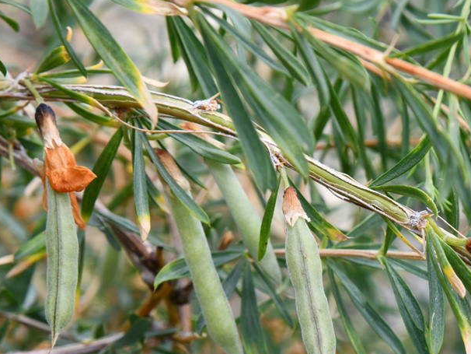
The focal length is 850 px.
What distance is the withered brown flower seen at (61, 161) from the camera at (cm)? Number only.
=> 9.0
how long the narrow green leaf seen at (238, 117) is (cm)? Number only.
=> 1.8
Guess how far the narrow green leaf seen at (238, 117) is from the lens. Answer in cm. Number only.
=> 7.9
Need to know how long the withered brown flower seen at (61, 161) is before moving on. Answer in cm. Number only.
=> 1.4
